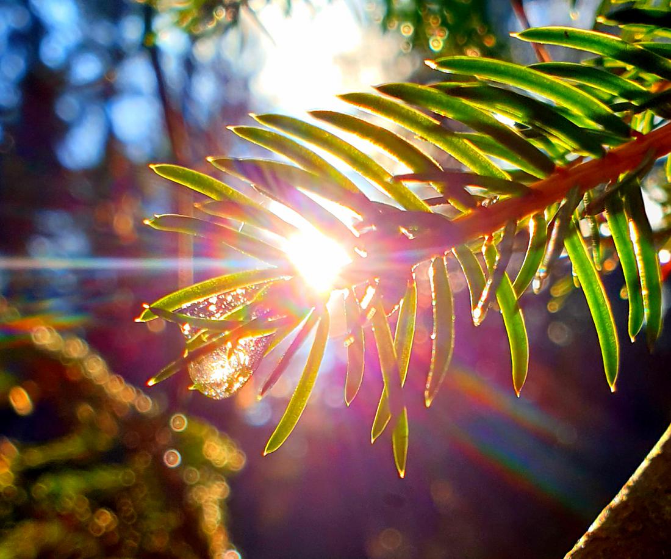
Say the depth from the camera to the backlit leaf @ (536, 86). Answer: Roughly 0.053 m from the viewpoint.
